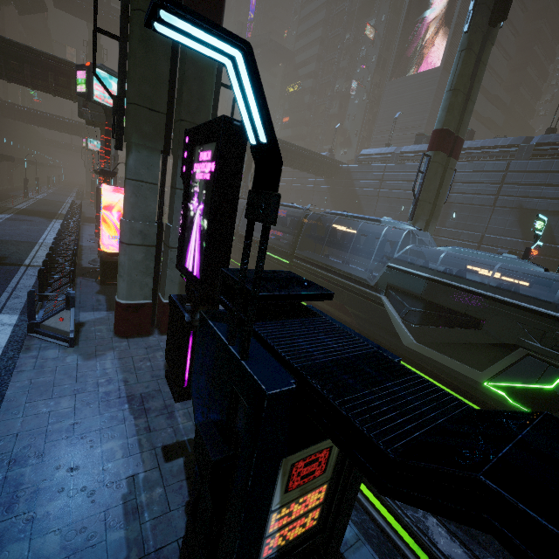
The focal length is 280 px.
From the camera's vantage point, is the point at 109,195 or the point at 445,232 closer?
the point at 109,195

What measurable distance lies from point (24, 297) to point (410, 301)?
14.6m

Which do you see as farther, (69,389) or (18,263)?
(18,263)

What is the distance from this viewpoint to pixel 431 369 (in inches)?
449

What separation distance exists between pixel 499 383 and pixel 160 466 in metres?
10.2

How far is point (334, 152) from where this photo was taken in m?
57.5

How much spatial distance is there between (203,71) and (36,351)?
873 cm

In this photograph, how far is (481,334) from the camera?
9.23 meters

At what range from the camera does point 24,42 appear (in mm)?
79562

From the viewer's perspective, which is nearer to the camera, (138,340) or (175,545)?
(175,545)

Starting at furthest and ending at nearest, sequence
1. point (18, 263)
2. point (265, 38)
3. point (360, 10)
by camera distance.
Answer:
point (265, 38) → point (360, 10) → point (18, 263)

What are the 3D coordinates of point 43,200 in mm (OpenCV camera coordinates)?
(-31963, -10694, 37812)

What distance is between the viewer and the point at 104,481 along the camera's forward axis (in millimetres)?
4531

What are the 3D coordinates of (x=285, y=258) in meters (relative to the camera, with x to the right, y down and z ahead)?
(0.37, -1.41, 18.36)

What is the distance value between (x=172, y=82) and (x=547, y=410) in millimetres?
14301

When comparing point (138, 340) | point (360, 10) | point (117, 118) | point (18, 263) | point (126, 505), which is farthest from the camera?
point (360, 10)

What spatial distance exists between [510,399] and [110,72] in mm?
21027

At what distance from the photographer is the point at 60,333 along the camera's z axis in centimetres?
796

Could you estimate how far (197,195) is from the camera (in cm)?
595

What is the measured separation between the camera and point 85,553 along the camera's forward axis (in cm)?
364

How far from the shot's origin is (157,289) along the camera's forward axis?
30.3 ft

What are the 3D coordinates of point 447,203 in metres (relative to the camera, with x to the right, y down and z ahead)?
(16.15, -7.26, 26.84)

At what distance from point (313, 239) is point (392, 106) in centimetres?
3979
